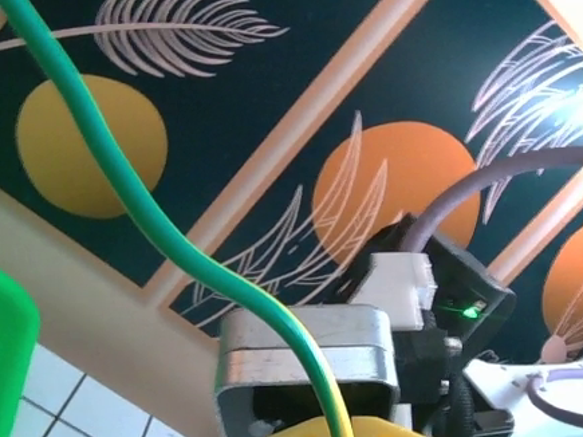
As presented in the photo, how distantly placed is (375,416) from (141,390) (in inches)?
27.09

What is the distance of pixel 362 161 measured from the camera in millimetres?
690

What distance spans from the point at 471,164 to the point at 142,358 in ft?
1.717

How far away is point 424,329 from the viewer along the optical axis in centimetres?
19.2

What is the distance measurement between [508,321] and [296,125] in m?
0.423

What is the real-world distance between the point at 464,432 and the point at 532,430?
7.1 centimetres

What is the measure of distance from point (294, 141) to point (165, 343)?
0.331m

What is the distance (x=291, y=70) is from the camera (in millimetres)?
661

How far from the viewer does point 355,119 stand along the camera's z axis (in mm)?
677

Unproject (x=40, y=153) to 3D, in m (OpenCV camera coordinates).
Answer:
(-0.306, -0.079, 0.683)

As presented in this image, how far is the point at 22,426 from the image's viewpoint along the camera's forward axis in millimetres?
557

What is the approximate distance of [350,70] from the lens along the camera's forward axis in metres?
0.662

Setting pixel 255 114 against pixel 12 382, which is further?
pixel 255 114

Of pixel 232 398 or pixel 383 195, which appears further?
pixel 383 195

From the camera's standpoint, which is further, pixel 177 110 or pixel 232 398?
pixel 177 110

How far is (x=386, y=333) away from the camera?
12.5 centimetres

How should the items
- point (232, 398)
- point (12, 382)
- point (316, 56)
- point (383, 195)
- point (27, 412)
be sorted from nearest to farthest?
point (232, 398) < point (12, 382) < point (27, 412) < point (316, 56) < point (383, 195)

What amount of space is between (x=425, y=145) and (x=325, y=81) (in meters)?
0.154

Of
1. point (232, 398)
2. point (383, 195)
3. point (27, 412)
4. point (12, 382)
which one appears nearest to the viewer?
point (232, 398)

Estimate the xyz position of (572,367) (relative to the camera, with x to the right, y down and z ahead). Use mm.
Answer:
(208, 110, 369)

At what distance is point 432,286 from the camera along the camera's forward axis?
20.5cm

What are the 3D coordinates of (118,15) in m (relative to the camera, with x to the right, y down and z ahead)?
(-0.199, -0.235, 0.645)

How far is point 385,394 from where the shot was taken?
0.122 m
